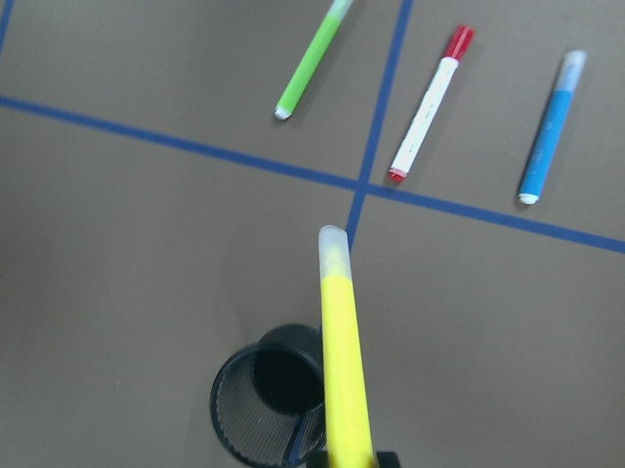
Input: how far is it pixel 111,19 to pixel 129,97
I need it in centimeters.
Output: about 8.3 centimeters
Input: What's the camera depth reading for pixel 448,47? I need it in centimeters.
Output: about 40.9 centimeters
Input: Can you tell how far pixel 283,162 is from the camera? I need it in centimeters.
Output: about 42.2 centimeters
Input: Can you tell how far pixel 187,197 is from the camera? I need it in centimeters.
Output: about 42.9 centimeters
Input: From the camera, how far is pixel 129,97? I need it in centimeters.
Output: about 44.2 centimeters
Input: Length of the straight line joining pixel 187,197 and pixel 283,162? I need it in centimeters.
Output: about 9.7 centimeters
